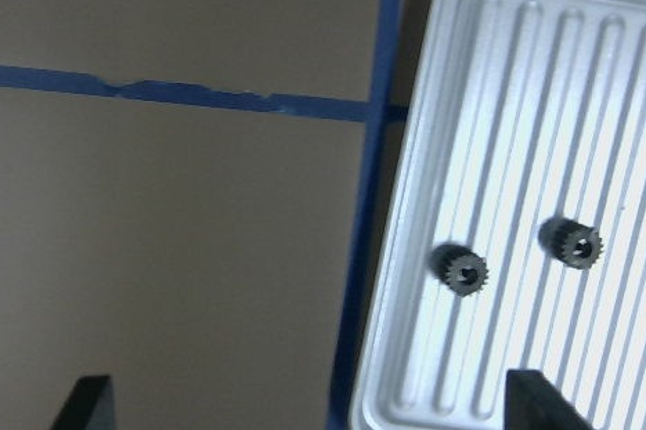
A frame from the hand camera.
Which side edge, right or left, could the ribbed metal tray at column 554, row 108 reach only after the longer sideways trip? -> Left.
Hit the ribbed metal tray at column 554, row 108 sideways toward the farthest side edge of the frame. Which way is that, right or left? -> Left.
